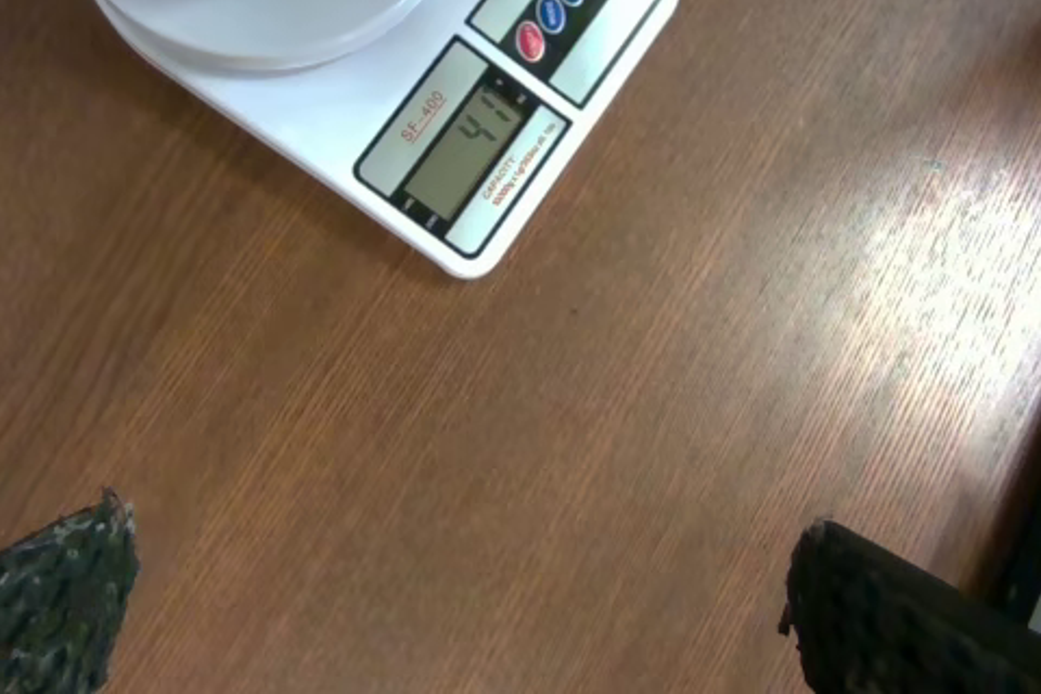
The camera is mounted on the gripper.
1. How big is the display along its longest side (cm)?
I make the display about 5.0 centimeters.
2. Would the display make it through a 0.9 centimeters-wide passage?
No.
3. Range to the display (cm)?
It's about 26.4 centimeters away.
